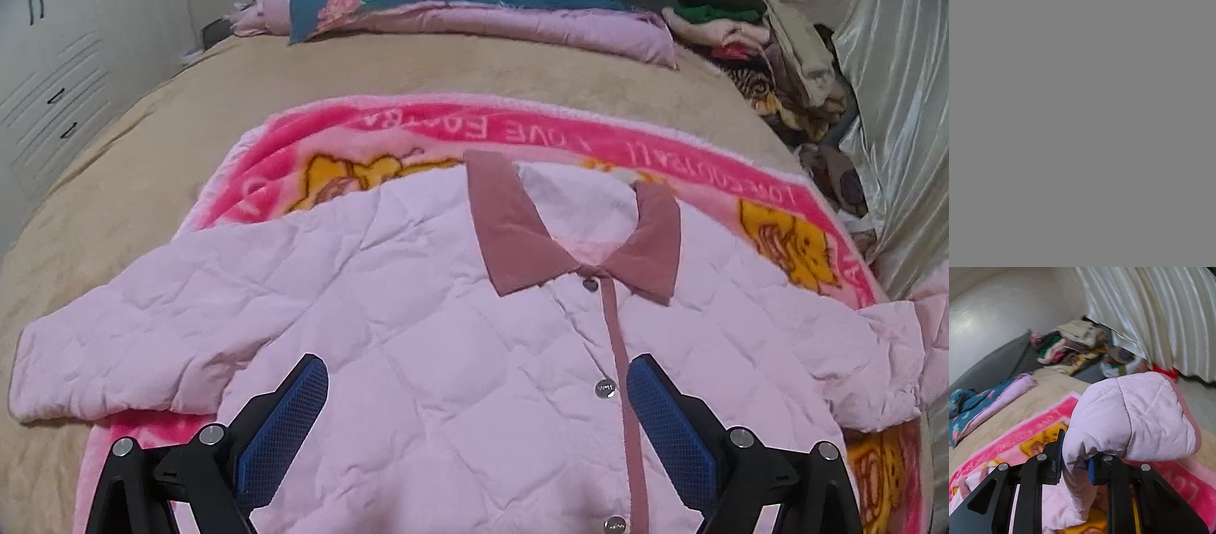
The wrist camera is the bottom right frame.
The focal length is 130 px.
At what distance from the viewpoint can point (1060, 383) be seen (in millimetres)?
889

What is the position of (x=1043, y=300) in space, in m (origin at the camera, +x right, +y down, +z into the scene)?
(-0.663, -1.810, 1.660)

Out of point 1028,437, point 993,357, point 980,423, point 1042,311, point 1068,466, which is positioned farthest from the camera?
point 1042,311

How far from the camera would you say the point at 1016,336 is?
1.649 m

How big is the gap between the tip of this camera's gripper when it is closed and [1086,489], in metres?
0.057

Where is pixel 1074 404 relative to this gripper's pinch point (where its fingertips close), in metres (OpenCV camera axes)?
(-0.027, -0.021, 0.431)

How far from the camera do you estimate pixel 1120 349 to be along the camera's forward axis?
1282mm

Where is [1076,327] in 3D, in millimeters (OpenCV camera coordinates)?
(-64, -935, 1417)

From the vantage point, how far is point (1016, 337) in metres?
1.652

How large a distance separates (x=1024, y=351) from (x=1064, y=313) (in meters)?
1.089

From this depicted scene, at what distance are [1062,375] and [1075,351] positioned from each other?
57.6 cm

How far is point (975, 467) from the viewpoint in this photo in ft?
1.286

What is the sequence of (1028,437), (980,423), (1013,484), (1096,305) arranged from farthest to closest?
(1096,305), (980,423), (1028,437), (1013,484)

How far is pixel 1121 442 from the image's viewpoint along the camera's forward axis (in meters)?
0.081

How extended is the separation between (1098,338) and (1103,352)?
21.5 centimetres

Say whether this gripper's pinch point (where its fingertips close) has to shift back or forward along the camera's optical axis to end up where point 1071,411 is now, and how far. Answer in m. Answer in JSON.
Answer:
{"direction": "forward", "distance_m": 0.390}

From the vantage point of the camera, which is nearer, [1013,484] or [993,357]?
[1013,484]

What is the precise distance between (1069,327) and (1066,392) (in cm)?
116.4

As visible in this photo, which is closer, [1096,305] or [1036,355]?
[1096,305]

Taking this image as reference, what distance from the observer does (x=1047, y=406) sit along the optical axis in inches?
26.92

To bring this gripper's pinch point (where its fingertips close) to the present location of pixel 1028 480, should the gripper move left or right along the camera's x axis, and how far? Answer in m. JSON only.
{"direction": "left", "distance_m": 0.020}

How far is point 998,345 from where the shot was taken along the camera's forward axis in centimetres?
155.0

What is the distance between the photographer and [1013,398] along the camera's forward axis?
1009 millimetres

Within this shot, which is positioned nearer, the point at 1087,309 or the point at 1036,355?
the point at 1087,309

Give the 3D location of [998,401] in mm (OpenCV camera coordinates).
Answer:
(-774, 11, 972)

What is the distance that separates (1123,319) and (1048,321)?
1.303m

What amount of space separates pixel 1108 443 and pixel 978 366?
211.7 cm
